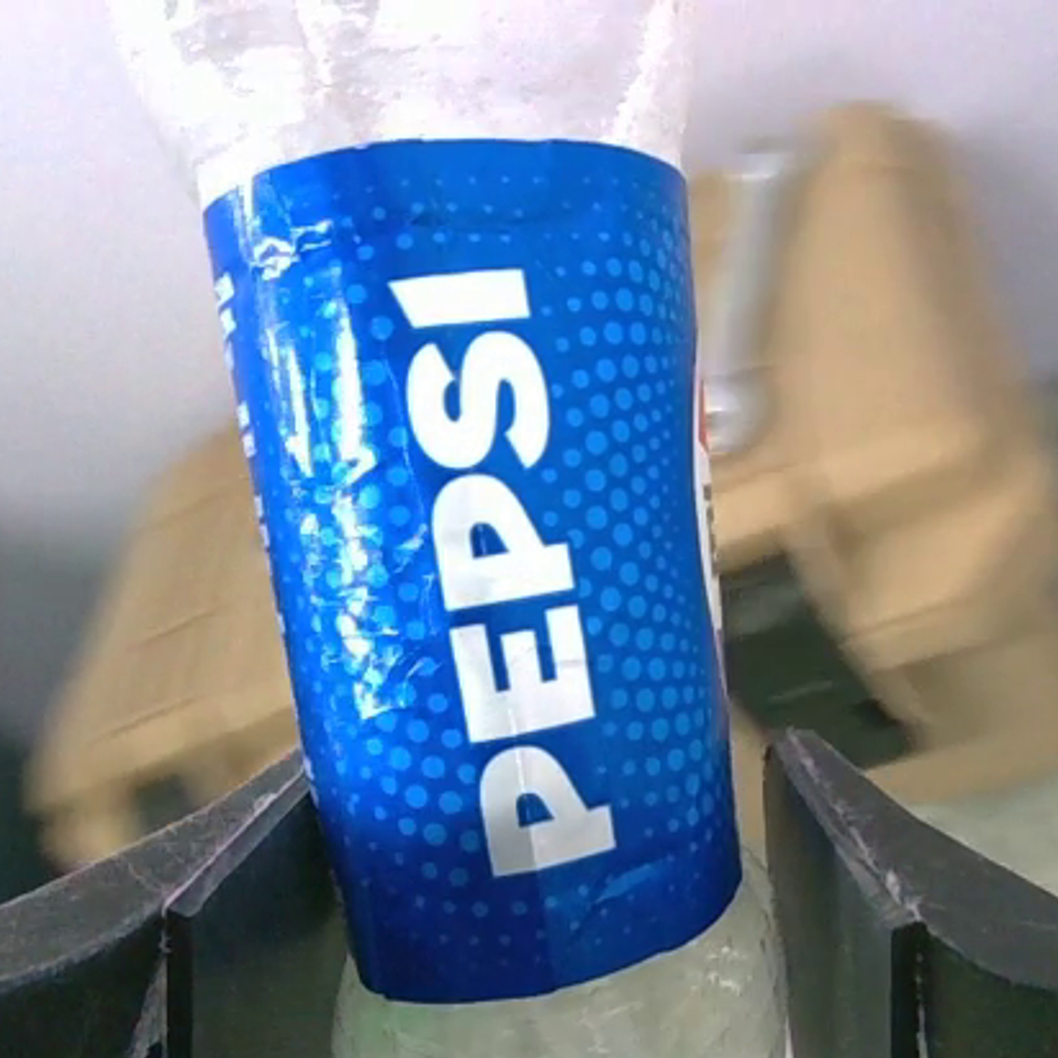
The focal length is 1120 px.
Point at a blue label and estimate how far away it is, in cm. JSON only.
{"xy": [458, 314], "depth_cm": 10.0}
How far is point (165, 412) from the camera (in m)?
0.598
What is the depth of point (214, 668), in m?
0.459
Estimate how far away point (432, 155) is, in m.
0.098
